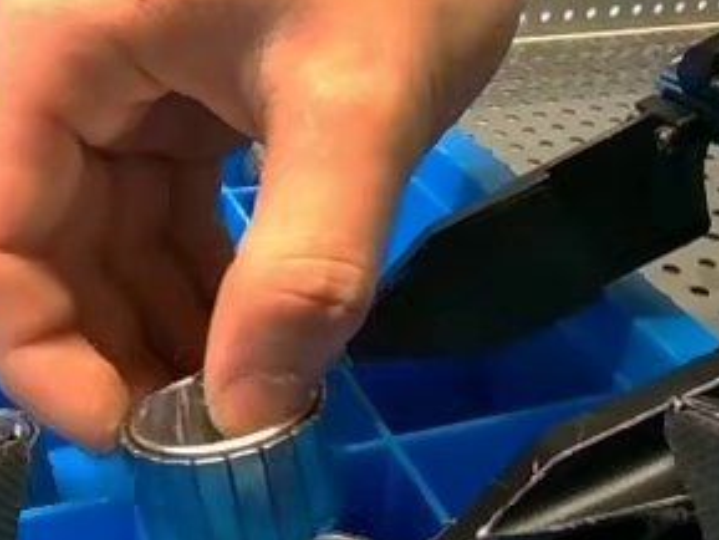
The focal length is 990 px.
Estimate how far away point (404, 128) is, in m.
0.139
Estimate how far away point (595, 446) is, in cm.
11.1
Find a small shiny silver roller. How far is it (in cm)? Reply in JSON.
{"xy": [222, 503], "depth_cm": 14.8}
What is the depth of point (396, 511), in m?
0.185
